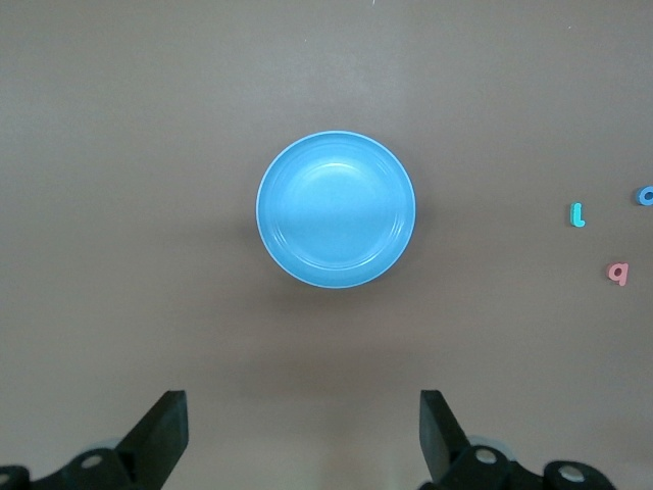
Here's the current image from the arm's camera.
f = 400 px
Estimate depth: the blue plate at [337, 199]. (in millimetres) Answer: around 503 millimetres
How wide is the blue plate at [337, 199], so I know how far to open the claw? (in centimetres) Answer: around 19.6 centimetres
